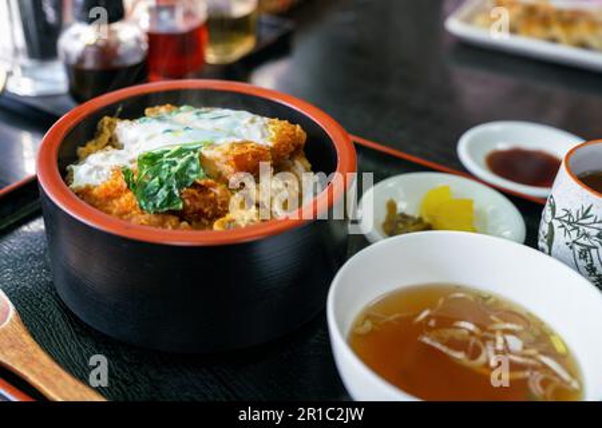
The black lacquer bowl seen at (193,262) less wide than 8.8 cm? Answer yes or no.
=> no
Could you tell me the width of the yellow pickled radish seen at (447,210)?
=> Somewhere near 3.1 cm.
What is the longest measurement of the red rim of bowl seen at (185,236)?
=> I make the red rim of bowl seen at (185,236) about 15.1 cm.
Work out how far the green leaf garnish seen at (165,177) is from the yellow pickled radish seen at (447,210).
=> It comes to 17.9 cm.
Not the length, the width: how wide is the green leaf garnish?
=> That'd be about 4.3 cm.
